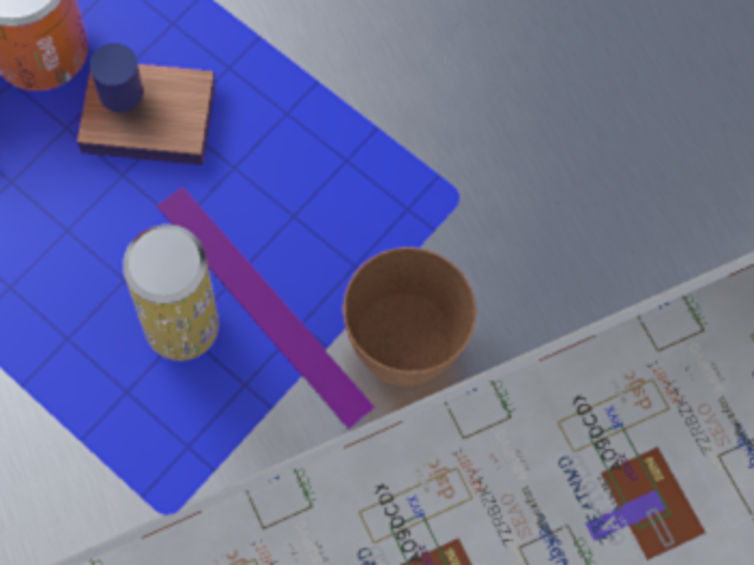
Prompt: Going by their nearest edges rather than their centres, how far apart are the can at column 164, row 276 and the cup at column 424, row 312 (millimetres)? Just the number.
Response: 87

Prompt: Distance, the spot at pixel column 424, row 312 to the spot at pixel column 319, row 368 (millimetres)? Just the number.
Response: 84

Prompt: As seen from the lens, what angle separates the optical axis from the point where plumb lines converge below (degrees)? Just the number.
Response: 20

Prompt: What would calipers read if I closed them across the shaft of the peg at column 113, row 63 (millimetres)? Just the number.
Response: 34

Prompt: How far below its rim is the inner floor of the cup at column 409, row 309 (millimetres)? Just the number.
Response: 63

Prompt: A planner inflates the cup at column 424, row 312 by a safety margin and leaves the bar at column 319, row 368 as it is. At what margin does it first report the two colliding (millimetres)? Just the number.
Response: 14

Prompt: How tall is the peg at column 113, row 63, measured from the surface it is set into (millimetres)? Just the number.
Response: 45

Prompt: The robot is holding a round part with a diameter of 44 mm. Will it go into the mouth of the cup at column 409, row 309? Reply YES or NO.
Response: YES.

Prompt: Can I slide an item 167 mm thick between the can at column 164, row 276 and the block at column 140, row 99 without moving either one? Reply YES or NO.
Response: NO.

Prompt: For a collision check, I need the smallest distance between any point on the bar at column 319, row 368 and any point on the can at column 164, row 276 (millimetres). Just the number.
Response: 16

